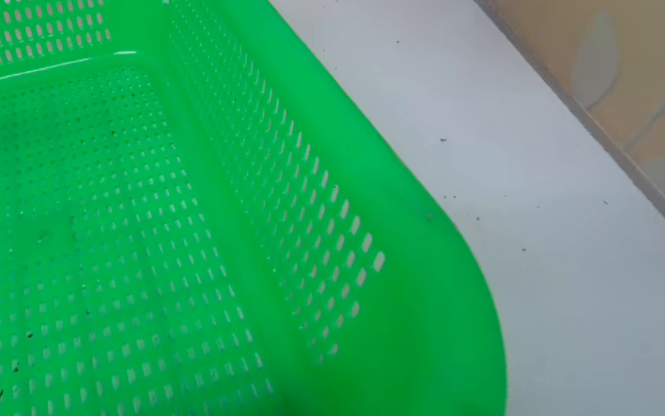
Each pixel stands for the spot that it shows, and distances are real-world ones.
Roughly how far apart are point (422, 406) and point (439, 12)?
0.397 m

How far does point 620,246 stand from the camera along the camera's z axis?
1.026 ft

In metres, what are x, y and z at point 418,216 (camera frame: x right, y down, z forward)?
(0.024, 0.002, 0.158)

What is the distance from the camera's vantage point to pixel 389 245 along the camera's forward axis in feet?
0.511

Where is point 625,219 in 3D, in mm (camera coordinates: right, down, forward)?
(163, 5, 328)

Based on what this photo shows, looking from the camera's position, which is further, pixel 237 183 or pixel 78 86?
pixel 78 86

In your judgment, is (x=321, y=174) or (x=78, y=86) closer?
(x=321, y=174)

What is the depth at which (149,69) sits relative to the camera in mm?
338

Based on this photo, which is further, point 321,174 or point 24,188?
point 24,188

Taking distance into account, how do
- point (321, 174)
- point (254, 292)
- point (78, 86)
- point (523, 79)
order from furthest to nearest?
point (523, 79) → point (78, 86) → point (254, 292) → point (321, 174)

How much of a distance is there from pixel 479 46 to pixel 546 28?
0.048 m

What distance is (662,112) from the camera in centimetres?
34.3

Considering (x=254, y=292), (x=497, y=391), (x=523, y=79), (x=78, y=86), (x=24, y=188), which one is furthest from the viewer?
(x=523, y=79)

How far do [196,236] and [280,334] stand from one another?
6.9cm

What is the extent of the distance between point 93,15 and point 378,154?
26.1cm

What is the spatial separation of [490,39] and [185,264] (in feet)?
1.058

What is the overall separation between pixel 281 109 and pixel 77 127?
174 millimetres

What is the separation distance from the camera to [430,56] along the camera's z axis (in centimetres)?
41.9

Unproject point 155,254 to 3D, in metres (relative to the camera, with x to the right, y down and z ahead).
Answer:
(-0.092, 0.022, 0.246)

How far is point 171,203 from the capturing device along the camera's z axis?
26.7cm

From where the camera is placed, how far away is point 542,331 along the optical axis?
0.261 metres

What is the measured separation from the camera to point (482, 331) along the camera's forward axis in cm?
13.8

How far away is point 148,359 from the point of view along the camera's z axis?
0.211 meters
